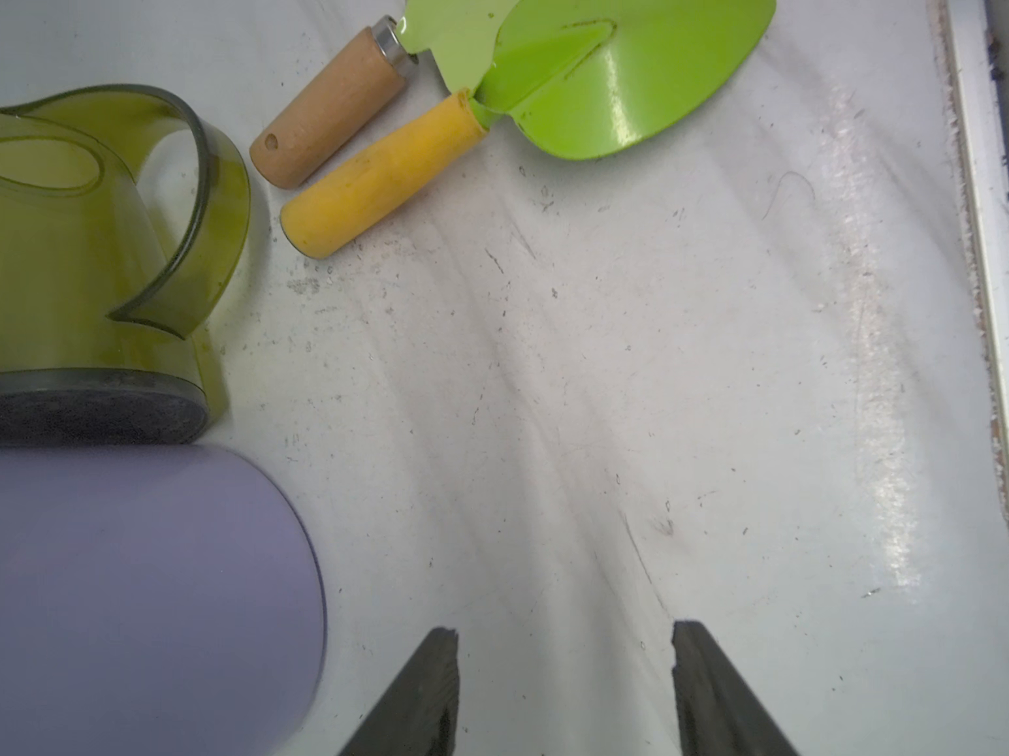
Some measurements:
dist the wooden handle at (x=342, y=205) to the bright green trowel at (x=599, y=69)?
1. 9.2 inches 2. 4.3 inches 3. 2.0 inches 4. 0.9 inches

2

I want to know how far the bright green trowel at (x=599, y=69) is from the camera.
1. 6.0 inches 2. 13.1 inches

1

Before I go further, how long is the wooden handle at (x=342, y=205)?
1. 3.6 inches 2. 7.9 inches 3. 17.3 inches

1

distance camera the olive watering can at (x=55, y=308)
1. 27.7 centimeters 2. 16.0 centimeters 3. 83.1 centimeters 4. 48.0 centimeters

2

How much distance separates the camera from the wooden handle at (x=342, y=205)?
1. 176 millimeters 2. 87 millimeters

1

